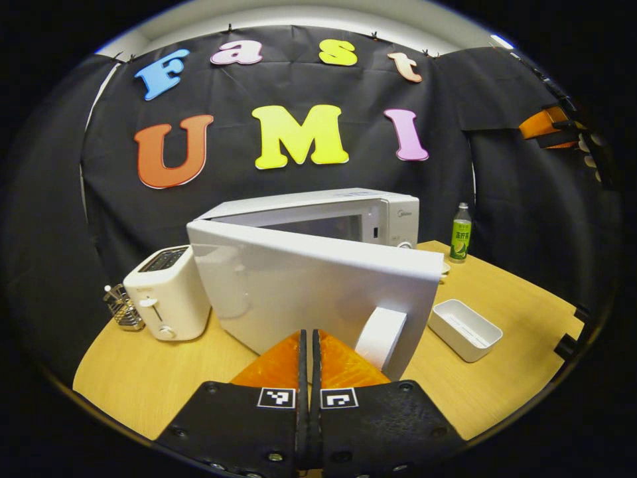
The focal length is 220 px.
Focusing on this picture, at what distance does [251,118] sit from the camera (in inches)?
24.61

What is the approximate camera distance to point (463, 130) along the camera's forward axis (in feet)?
2.37

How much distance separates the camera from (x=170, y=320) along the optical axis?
285 mm

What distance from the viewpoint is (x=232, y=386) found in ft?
0.20

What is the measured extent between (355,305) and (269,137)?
28.85 inches

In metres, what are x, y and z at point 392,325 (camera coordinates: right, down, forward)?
(0.044, 0.058, 0.111)

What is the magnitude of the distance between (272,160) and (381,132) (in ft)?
1.59

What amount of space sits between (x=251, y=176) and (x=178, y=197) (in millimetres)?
272

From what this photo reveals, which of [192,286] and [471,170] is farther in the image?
[471,170]

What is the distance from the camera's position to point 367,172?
79.9 centimetres

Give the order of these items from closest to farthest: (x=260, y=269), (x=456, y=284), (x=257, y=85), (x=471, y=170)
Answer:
(x=260, y=269)
(x=456, y=284)
(x=257, y=85)
(x=471, y=170)

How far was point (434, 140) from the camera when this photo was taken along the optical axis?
0.77 m

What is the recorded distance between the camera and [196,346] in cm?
30.2

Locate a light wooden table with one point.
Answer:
[509, 392]

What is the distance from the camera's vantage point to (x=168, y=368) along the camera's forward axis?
0.754ft

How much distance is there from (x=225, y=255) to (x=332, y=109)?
2.623 feet

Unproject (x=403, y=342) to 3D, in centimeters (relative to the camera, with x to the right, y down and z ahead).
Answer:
(6.0, 8.2, 12.3)

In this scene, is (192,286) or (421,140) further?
(421,140)
